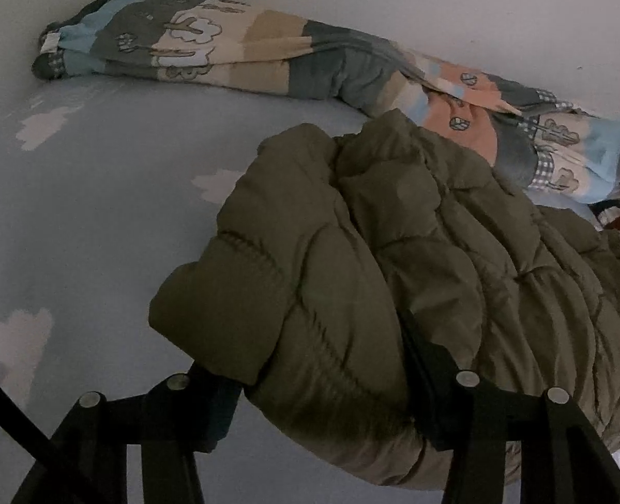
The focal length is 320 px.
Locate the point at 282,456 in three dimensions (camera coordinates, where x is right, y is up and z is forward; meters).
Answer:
(-0.023, -0.161, 0.212)

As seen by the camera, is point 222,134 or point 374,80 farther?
point 374,80

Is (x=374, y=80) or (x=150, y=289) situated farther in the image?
(x=374, y=80)

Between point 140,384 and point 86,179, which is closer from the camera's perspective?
point 140,384

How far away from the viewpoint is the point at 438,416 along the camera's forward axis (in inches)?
2.54

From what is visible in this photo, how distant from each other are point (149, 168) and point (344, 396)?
394mm

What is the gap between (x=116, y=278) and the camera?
270mm

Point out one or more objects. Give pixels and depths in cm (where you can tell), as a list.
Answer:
- light blue sheet (92, 227): 29.6 cm
- bulky olive-green puffer jacket (428, 253)
- rolled patchwork quilt (232, 41): 50.9 cm

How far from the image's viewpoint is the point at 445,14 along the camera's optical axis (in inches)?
28.59

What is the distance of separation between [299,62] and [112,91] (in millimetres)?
376

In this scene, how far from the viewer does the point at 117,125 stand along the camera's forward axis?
41.5cm

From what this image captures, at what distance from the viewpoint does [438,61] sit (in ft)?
2.135

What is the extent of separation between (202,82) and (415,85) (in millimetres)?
418

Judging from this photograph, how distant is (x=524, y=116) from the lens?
1.981ft

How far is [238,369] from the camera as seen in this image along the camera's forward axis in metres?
0.079

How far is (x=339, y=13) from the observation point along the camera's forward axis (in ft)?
2.592

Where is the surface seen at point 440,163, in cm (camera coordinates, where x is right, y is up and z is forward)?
(7.9, 5.3, 17.6)

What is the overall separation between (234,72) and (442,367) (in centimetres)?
60.2
